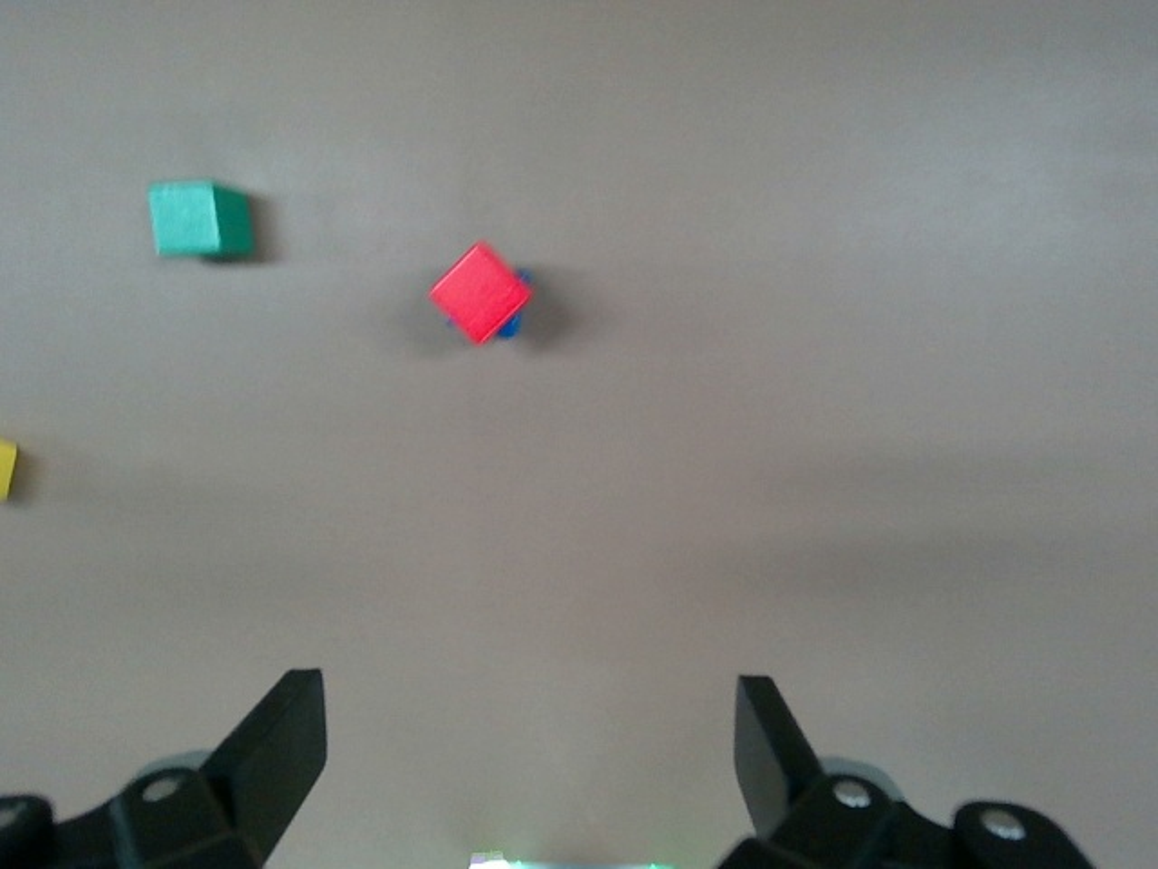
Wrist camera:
[INFO] the red block at pixel (480, 294) - width (cm): 5
[INFO] the red block at pixel (480, 294) distance from viewpoint (cm): 46
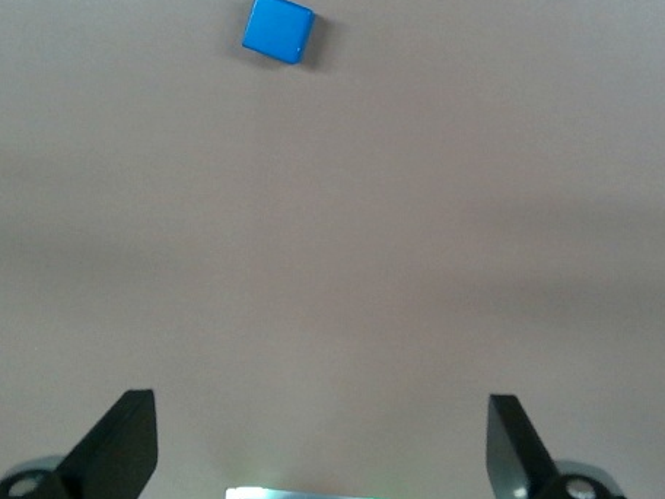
[INFO] the blue cube at pixel (279, 25) - width (cm): 5
[INFO] the blue cube at pixel (279, 25) distance from viewpoint (cm): 49
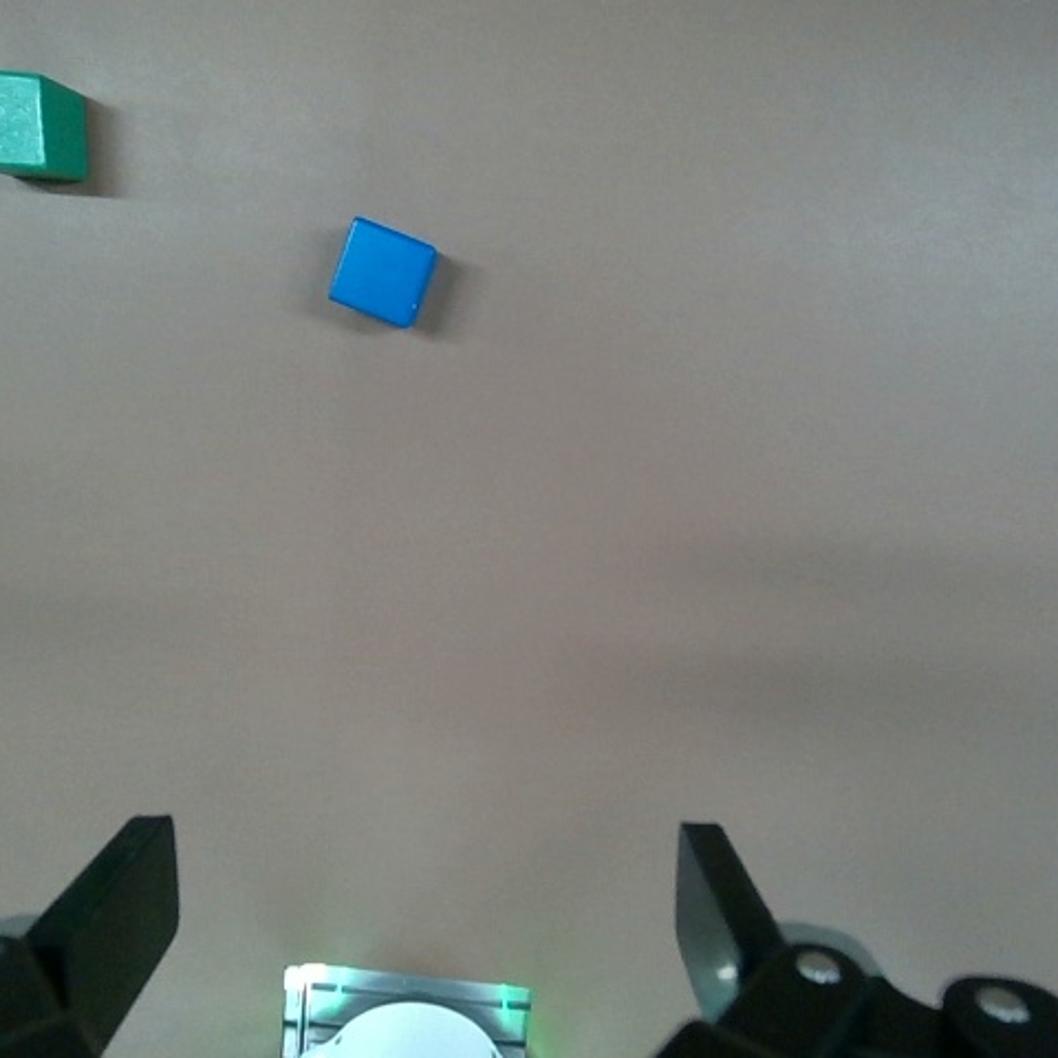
[INFO] the blue cube at pixel (386, 265) distance from viewpoint (cm): 49
